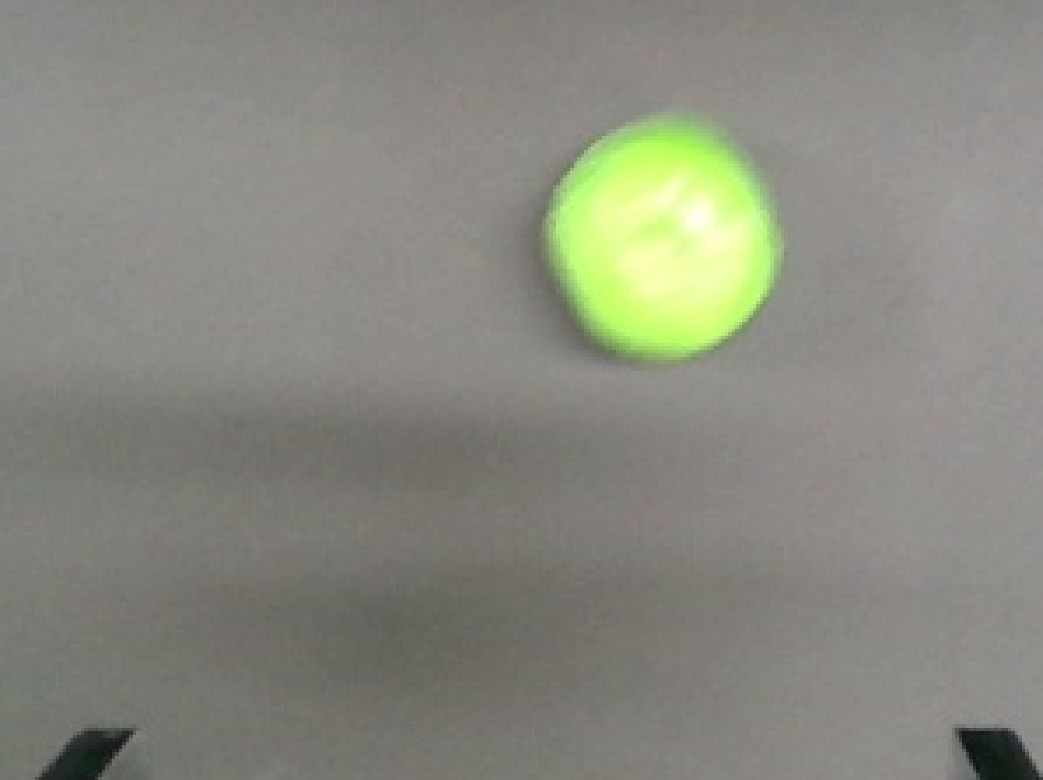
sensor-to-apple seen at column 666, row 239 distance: 38.5 cm.
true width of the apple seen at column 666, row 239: 6.7 cm.
